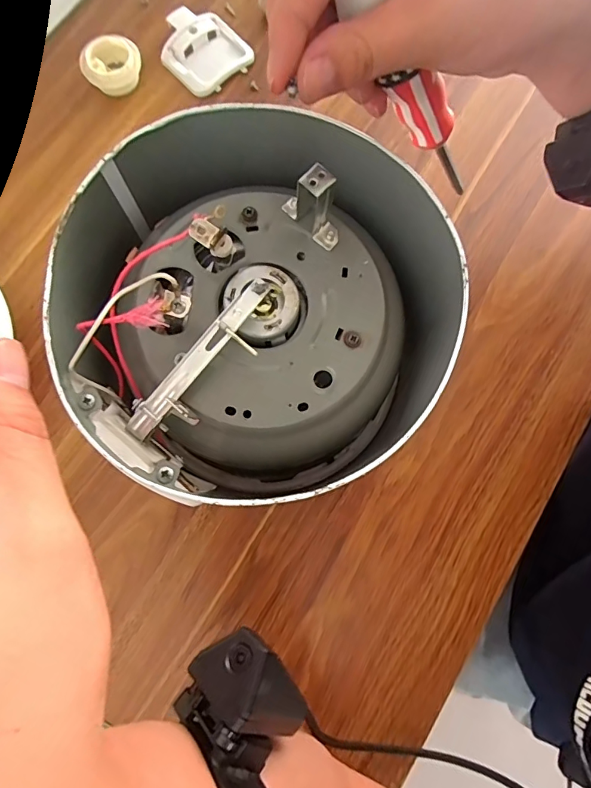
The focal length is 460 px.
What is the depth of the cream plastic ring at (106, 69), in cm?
43.2
